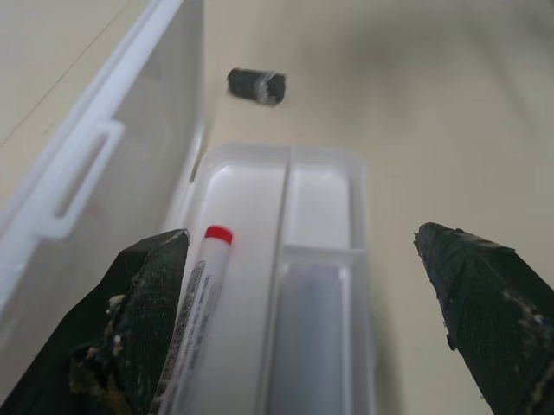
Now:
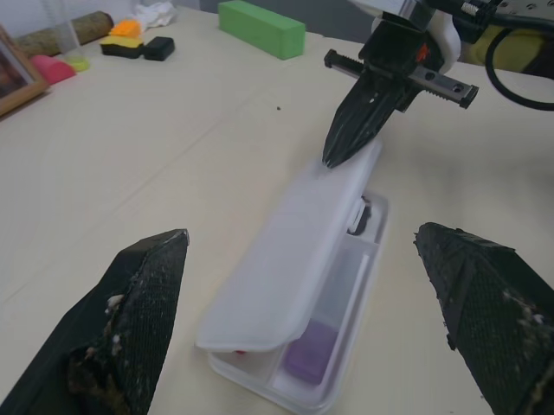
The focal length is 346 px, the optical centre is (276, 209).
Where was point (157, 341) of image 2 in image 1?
on the gripper
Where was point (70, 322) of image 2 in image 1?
on the gripper
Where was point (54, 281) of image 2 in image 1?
out of view
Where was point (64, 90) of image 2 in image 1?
out of view
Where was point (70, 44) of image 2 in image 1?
out of view
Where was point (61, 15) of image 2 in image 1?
out of view
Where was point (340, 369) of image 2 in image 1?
out of view
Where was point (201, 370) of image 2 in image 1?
out of view
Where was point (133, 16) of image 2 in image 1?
out of view
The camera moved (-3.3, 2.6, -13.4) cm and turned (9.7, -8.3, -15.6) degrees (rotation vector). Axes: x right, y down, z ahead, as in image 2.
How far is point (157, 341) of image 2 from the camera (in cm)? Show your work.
Match in image 1: it moves with the camera, so can't triangulate
Depth ≈ 7.6 cm
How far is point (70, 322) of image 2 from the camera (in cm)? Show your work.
Match in image 1: it moves with the camera, so can't triangulate
Depth ≈ 6.0 cm
